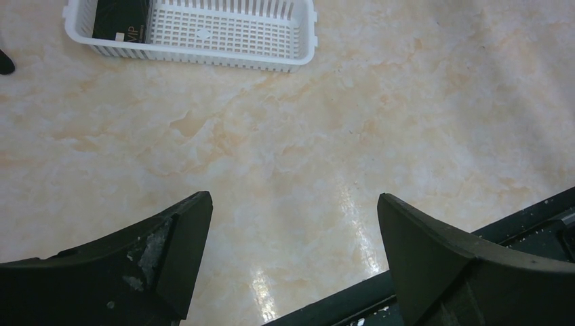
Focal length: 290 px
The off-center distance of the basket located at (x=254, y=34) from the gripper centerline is 5.0 centimetres to the left.
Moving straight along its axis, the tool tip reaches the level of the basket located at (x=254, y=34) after 29.7 centimetres.
